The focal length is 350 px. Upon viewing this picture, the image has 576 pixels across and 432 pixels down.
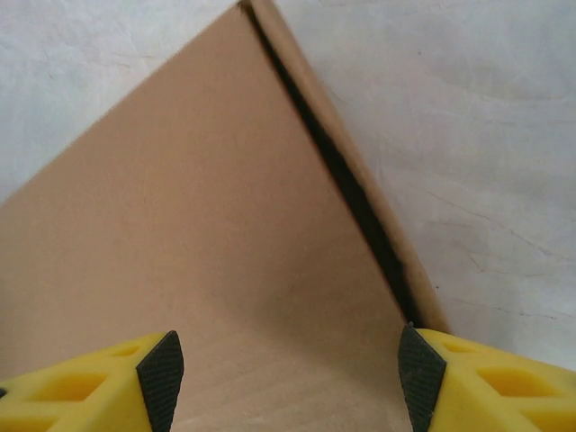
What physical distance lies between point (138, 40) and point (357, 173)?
163 millimetres

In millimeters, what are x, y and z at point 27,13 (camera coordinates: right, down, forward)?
(-193, -153, 265)

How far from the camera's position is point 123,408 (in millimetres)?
64

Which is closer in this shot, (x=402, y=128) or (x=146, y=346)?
(x=146, y=346)

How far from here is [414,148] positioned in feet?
0.481

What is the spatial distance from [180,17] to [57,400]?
0.670 ft

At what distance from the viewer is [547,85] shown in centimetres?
12.9

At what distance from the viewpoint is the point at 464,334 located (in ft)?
0.440

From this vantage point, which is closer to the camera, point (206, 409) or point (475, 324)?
point (475, 324)

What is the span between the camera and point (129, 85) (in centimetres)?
21.6

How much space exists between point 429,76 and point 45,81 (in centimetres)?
25.6

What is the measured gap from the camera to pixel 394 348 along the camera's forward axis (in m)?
0.137

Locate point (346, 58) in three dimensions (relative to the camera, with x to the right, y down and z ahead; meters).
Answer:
(0.029, -0.072, 0.161)

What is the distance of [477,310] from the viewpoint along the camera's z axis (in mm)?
133

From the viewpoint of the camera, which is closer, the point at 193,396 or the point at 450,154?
the point at 450,154

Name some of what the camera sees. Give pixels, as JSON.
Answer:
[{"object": "lid", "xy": [198, 226]}]

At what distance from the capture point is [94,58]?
0.759 feet

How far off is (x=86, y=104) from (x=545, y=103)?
250mm
